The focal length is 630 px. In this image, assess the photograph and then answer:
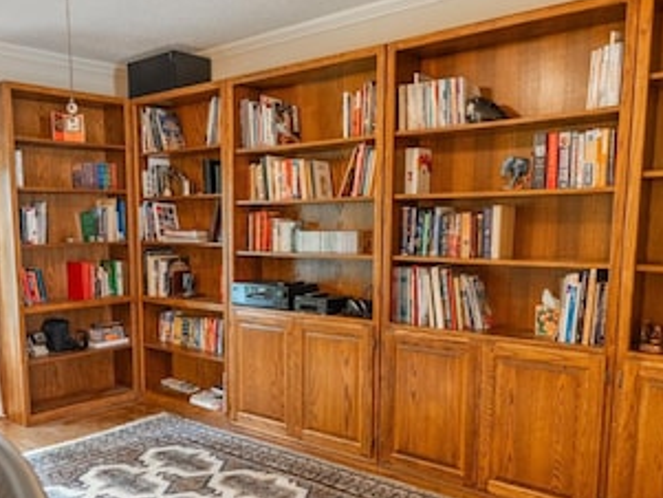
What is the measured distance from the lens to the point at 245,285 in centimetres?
377

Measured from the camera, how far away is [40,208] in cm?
391

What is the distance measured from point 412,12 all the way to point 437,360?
182 cm

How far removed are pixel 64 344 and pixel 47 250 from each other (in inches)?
26.1

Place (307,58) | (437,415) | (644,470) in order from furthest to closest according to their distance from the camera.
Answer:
(307,58), (437,415), (644,470)

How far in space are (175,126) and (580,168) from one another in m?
2.57

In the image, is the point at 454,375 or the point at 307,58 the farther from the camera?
the point at 307,58

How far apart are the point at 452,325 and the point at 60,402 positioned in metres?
2.72

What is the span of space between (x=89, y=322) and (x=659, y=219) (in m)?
3.52

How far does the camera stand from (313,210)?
3.89 meters

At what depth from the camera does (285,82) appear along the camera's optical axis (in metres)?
3.85

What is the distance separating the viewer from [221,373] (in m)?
4.33

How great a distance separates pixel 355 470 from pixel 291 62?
94.1 inches

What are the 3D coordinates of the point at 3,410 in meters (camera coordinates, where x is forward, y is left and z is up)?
(3.88, 2.20, -1.08)

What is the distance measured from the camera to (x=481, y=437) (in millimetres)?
2993

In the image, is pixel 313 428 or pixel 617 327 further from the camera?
pixel 313 428

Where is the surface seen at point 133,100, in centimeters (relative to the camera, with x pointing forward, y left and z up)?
(425, 136, 100)

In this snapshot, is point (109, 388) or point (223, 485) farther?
point (109, 388)

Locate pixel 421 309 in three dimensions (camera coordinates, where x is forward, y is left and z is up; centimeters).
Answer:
(323, -43, -31)

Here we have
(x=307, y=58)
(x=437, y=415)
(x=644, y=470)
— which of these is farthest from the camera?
(x=307, y=58)

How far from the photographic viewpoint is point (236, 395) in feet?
12.6

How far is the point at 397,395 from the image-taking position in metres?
3.24

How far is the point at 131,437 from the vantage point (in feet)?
11.8
